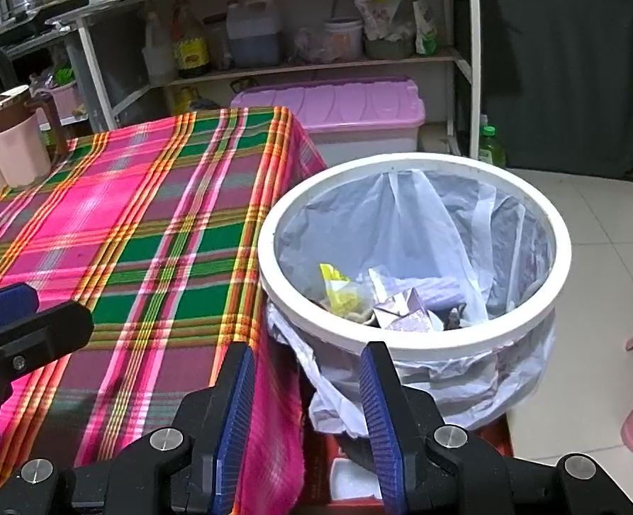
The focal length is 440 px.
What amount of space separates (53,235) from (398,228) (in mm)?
364

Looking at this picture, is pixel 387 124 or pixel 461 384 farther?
pixel 387 124

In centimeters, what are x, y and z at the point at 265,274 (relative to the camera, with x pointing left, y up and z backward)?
(3.5, -1.2, -30.1)

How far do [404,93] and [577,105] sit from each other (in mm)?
596

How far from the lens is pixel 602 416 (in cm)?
65.8

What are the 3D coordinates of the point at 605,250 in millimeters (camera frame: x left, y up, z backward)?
(-786, 16, -999)

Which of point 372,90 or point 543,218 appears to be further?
point 372,90

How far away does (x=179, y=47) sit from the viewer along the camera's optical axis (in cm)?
121.6

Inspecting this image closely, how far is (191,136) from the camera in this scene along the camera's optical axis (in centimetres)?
54.9

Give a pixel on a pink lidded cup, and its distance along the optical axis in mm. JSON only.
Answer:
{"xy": [16, 147], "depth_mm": 479}

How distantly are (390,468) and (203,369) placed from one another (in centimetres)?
19.5

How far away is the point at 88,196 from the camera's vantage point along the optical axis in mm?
461

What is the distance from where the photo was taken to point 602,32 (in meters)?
0.988

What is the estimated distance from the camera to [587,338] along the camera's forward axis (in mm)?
803

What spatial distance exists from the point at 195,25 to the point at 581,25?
119.8 cm

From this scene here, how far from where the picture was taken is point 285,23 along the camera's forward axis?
1.257 metres

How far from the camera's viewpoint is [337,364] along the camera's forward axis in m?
0.284

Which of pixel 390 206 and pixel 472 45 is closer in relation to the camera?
pixel 390 206
